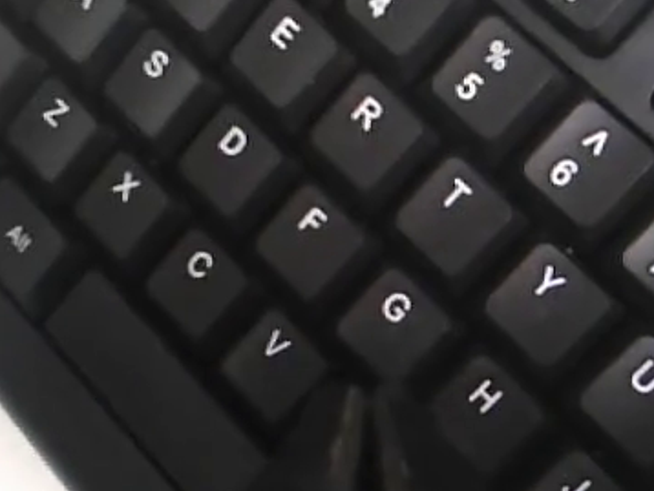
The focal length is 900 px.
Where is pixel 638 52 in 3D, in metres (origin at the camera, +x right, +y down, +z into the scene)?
(0.046, -0.028, 0.132)

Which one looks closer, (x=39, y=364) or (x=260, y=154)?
(x=260, y=154)

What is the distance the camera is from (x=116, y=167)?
158mm

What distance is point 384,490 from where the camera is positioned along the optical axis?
92 mm

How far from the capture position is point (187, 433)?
155mm

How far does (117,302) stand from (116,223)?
14 millimetres

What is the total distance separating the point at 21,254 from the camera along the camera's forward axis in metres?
0.166

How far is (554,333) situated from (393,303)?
0.99 inches

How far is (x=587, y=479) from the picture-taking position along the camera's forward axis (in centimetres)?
13.1

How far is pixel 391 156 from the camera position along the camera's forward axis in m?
0.141

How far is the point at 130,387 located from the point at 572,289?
0.078 m

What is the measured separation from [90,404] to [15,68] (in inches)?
2.45

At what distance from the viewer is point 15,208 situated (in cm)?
16.6

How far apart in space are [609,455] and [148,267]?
8.1 cm

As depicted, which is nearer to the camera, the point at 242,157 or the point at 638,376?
the point at 638,376

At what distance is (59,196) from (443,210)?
2.77 inches

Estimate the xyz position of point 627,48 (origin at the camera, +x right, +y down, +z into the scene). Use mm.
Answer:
(44, -29, 132)

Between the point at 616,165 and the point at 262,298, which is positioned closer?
the point at 616,165

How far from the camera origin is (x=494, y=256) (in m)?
0.136

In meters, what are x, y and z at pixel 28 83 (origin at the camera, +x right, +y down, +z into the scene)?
(-0.054, -0.029, 0.164)

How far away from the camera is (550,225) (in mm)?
136
